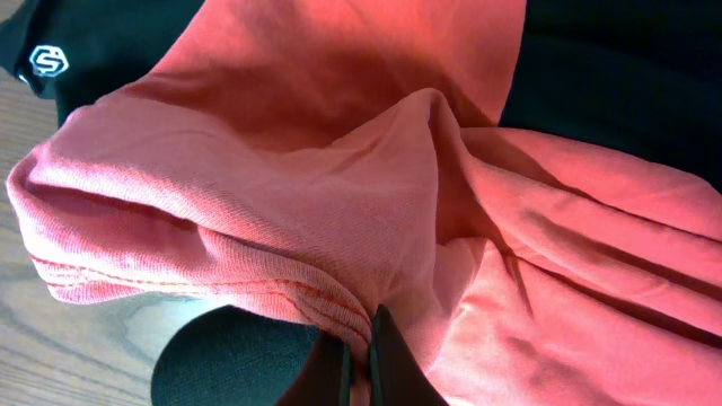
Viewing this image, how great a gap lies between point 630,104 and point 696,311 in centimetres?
11.4

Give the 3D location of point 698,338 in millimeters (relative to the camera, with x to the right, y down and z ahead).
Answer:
(183, 74, 194)

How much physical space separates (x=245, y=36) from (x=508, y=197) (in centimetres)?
15.7

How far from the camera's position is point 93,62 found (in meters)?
0.210

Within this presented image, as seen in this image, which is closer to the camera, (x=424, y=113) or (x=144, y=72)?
(x=424, y=113)

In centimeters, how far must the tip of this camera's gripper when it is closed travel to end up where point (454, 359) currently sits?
14.2

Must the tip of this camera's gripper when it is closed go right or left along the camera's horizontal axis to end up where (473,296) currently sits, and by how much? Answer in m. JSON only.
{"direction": "right", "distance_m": 0.064}

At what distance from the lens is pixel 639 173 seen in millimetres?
180

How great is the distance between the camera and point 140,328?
24.0cm

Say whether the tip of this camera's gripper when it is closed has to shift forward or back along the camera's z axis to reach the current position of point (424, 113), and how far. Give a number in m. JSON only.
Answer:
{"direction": "forward", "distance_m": 0.076}

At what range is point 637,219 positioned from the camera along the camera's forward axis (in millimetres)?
186

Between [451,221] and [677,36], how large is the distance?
13.9 cm

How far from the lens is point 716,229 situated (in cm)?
17.8

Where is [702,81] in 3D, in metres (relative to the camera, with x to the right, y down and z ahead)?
(0.168, -0.058, 0.177)

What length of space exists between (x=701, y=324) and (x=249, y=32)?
0.911ft

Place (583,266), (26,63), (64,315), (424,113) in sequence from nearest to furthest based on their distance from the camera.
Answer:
1. (424,113)
2. (583,266)
3. (26,63)
4. (64,315)

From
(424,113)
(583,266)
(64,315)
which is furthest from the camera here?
(64,315)

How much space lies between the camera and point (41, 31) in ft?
0.688

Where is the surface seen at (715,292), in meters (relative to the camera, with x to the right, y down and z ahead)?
(0.185, 0.047, 0.188)

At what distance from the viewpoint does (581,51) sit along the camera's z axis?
0.181 metres

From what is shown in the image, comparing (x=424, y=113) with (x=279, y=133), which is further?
(x=279, y=133)

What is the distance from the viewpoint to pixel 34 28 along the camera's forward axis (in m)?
0.209

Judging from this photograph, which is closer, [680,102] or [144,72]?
[680,102]

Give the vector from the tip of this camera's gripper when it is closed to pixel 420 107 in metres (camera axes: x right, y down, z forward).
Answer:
(0.030, -0.079, 0.077)

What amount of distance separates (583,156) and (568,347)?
107 mm

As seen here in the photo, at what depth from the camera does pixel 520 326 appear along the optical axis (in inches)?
8.03
